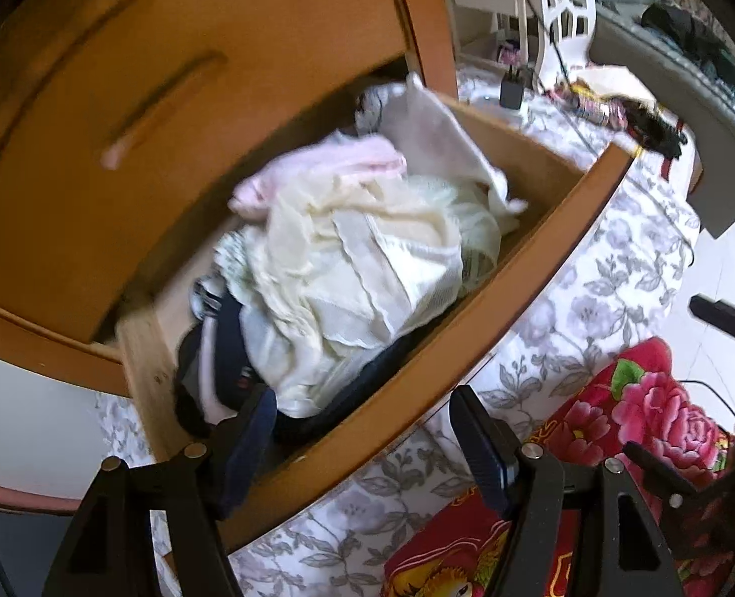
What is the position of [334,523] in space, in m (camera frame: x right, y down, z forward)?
(-0.041, 0.290, 0.318)

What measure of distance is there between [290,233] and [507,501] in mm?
142

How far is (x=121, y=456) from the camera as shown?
0.44 metres

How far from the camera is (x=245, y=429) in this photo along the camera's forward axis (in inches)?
3.36

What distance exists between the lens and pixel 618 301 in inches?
12.71

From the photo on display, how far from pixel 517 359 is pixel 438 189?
0.814 ft

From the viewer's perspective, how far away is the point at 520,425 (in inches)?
12.24

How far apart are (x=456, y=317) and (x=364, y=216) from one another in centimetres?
7.5

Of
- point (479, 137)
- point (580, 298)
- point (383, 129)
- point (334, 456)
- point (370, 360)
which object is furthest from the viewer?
point (580, 298)

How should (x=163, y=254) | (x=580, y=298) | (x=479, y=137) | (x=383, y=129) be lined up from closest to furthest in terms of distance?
(x=479, y=137) → (x=383, y=129) → (x=163, y=254) → (x=580, y=298)

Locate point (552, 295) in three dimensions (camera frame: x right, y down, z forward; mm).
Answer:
(245, -6, 355)

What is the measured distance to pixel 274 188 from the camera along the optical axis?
0.602 feet

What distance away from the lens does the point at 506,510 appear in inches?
2.33

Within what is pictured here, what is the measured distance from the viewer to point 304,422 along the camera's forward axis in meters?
0.14

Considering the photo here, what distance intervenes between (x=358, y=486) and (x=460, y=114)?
16.16 inches

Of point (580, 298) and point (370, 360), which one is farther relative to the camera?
point (580, 298)

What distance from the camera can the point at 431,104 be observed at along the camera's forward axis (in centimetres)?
19.6

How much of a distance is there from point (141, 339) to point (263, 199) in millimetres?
193

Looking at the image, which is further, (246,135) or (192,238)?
(192,238)

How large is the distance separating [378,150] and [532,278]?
0.17 m

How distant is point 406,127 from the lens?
23.0 centimetres

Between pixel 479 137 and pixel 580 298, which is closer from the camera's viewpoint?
pixel 479 137

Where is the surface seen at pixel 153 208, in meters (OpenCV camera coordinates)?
(-0.144, -0.063, 0.165)
